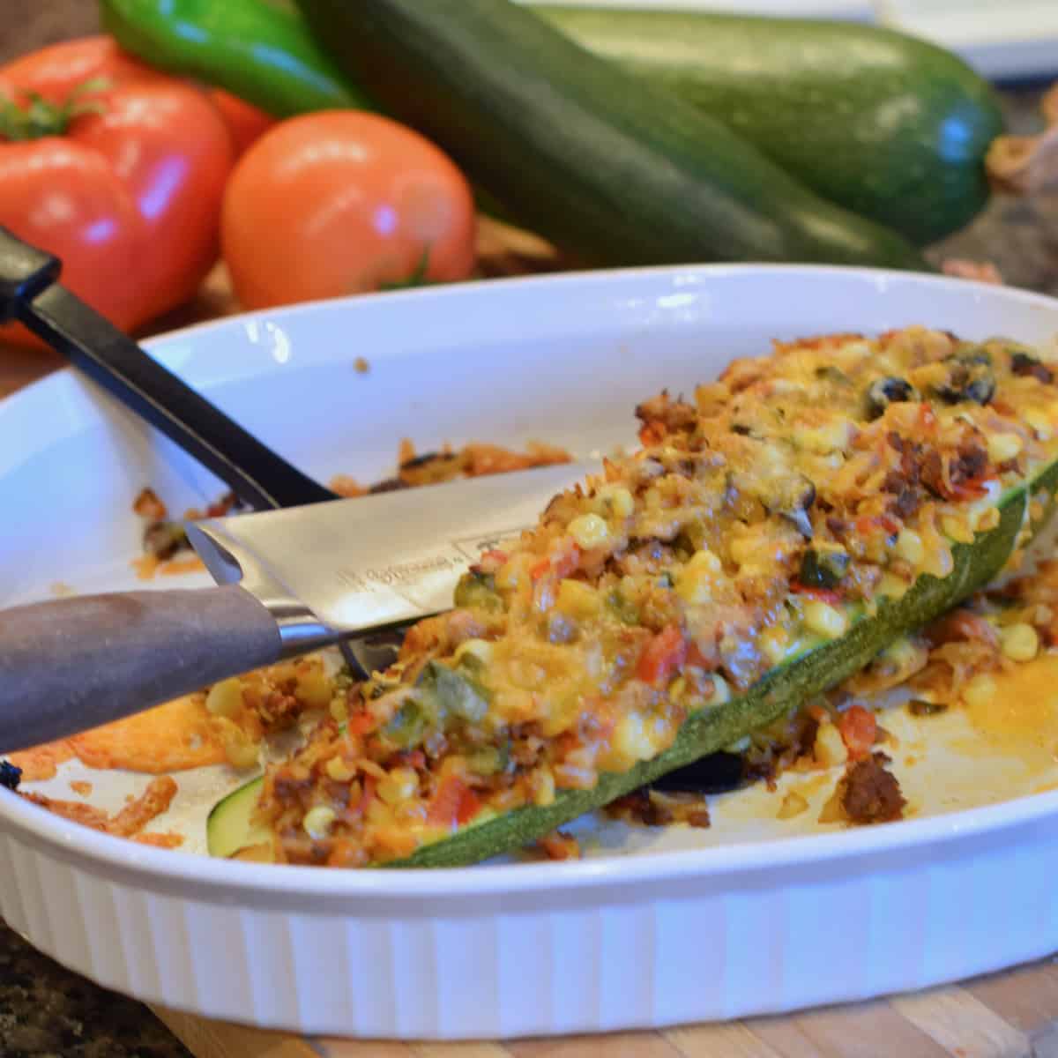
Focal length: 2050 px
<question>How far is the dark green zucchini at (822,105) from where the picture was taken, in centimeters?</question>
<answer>72.8 centimeters.</answer>
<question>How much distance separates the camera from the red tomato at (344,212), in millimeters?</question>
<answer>638 millimeters.</answer>
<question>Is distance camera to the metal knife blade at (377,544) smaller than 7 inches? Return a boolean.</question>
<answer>False</answer>
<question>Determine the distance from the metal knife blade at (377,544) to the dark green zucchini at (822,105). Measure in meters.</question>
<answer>0.328 meters.</answer>
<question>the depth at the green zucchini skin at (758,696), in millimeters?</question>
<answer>438 millimeters.</answer>
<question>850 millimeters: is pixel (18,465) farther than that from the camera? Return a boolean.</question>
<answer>False</answer>
